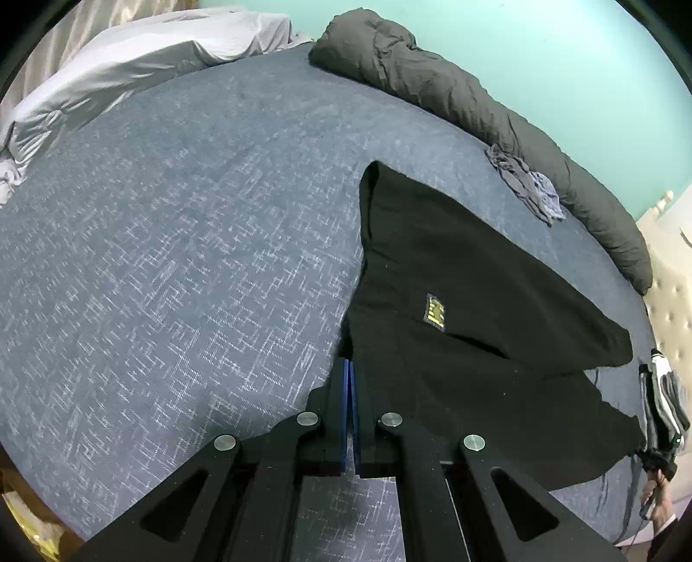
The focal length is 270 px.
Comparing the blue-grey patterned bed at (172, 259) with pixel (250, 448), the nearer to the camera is pixel (250, 448).
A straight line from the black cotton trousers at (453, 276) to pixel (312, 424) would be 25.0 cm long.
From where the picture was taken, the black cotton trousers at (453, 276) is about 28.0 cm away.
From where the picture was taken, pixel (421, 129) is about 52.9 cm away.
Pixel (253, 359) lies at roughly 18.1 cm from the camera.
